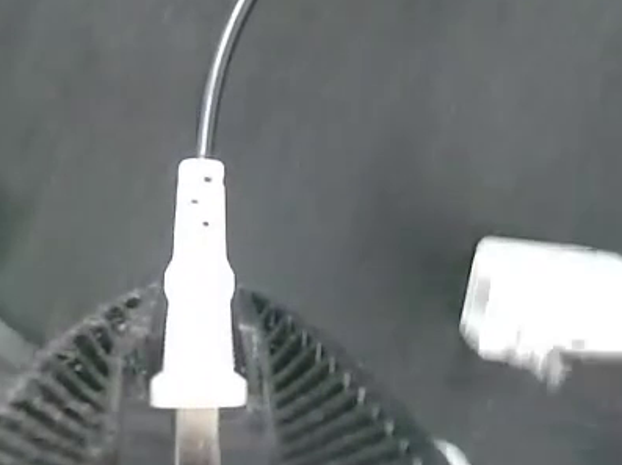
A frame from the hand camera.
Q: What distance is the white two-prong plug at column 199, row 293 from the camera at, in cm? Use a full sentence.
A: In camera coordinates, the white two-prong plug at column 199, row 293 has a depth of 12.3 cm.
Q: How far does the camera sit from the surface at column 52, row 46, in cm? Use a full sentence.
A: The camera is separated from the surface at column 52, row 46 by 18.5 cm.
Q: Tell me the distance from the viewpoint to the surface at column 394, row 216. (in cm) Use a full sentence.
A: Along the camera's viewing axis, the surface at column 394, row 216 is 21.4 cm out.
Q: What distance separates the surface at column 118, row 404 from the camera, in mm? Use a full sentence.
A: The surface at column 118, row 404 sits 98 mm from the camera.
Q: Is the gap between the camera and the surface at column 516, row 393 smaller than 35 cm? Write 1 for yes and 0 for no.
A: 1
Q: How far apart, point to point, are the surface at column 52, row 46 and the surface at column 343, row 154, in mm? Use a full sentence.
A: A string stretched from the surface at column 52, row 46 to the surface at column 343, row 154 would measure 86 mm.
